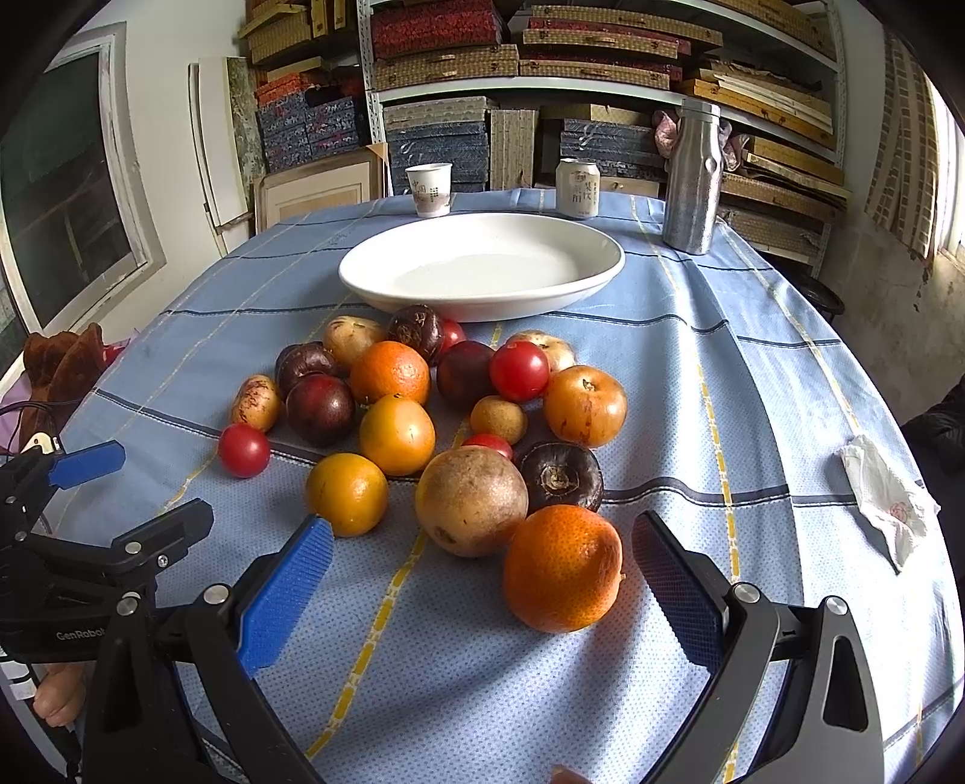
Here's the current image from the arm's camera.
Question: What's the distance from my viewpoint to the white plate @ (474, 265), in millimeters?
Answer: 351 millimeters or so.

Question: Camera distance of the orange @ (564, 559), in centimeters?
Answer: Approximately 10.7 centimeters.

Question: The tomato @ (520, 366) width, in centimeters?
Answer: Around 3.0 centimeters across.

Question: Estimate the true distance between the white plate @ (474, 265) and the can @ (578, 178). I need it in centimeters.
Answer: Approximately 24.6 centimeters.

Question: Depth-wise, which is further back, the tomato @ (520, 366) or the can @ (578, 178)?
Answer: The can is more distant.

